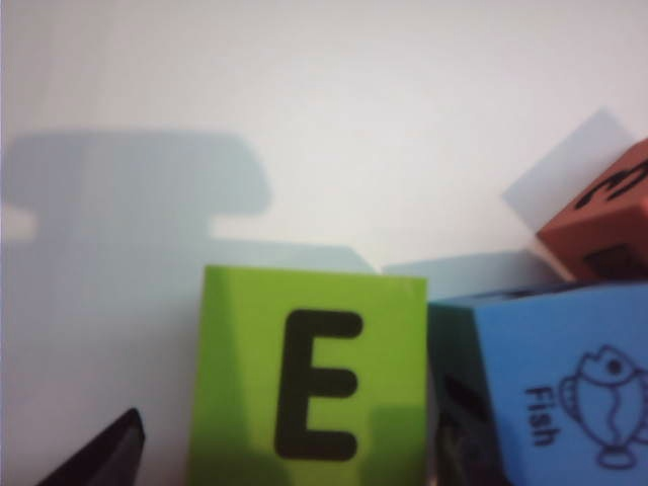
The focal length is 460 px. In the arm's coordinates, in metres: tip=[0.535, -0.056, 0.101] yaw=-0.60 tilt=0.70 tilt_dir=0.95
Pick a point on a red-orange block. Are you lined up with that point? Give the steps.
Red-orange block: pixel (597, 235)
Going straight down, the gripper lands at: (288, 427)
Error right in the picture: about 0.082 m
Error up in the picture: about 0.048 m
Picture right, in the arm's axes = (cos(yaw), sin(yaw)) = (cos(-0.60), sin(-0.60)) = (0.825, -0.565)
Picture up, in the arm's axes = (-sin(yaw), cos(yaw)) = (0.565, 0.825)
Move = error right * picture right + error up * picture up = 0.082 * (0.825, -0.565) + 0.048 * (0.565, 0.825) = (0.095, -0.007) m
Target = tip + move = (0.535, -0.056) + (0.095, -0.007) = (0.630, -0.063) m
Distance to move = sqrt(0.095^2 + (-0.007)^2) = 0.095 m
Lined up (within 0.02 m)? 0.095 >= 0.02, so no
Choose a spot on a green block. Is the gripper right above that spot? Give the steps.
Green block: pixel (311, 382)
Going straight down, the gripper lands at: (288, 427)
Error right in the picture: about 0.004 m
Error up in the picture: about 0.009 m
Picture right, in the arm's axes = (cos(yaw), sin(yaw)) = (cos(-0.60), sin(-0.60)) = (0.825, -0.565)
Picture up, in the arm's axes = (-sin(yaw), cos(yaw)) = (0.565, 0.825)
Move = error right * picture right + error up * picture up = 0.004 * (0.825, -0.565) + 0.009 * (0.565, 0.825) = (0.008, 0.005) m
Target = tip + move = (0.535, -0.056) + (0.008, 0.005) = (0.543, -0.051) m
Distance to move = sqrt(0.008^2 + 0.005^2) = 0.009 m
Lined up (within 0.02 m)? 0.009 < 0.02, so yes
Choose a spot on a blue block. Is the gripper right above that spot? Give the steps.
Blue block: pixel (541, 375)
Going straight down, the gripper lands at: (288, 427)
Error right in the picture: about 0.053 m
Error up in the picture: about 0.012 m
Picture right, in the arm's axes = (cos(yaw), sin(yaw)) = (cos(-0.60), sin(-0.60)) = (0.825, -0.565)
Picture up, in the arm's axes = (-sin(yaw), cos(yaw)) = (0.565, 0.825)
Move = error right * picture right + error up * picture up = 0.053 * (0.825, -0.565) + 0.012 * (0.565, 0.825) = (0.051, -0.020) m
Target = tip + move = (0.535, -0.056) + (0.051, -0.020) = (0.586, -0.076) m
Distance to move = sqrt(0.051^2 + (-0.020)^2) = 0.055 m
Lined up (within 0.02 m)? 0.055 >= 0.02, so no
